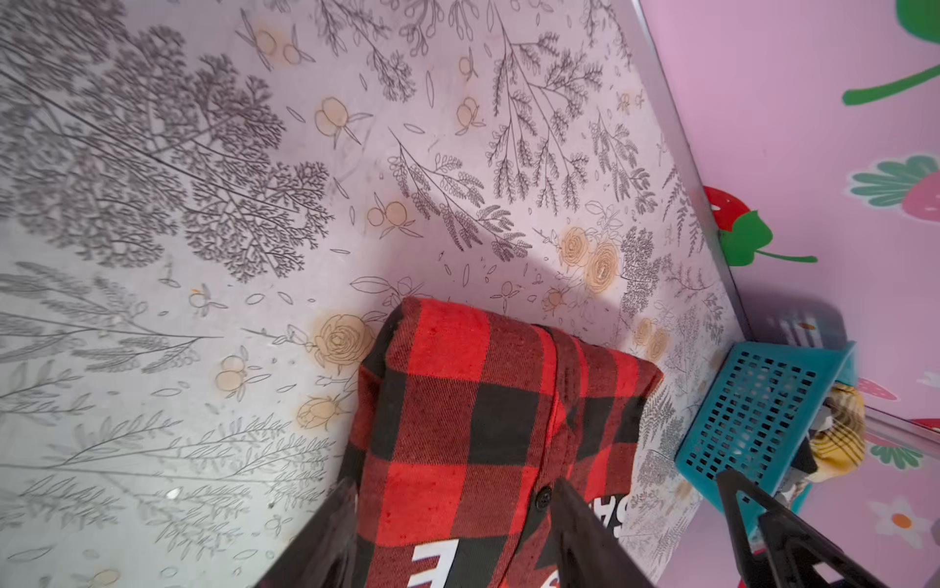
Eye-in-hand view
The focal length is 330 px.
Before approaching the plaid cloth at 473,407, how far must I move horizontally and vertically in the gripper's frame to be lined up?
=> 0.009 m to the right and 0.030 m down
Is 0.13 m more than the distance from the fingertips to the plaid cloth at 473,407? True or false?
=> true
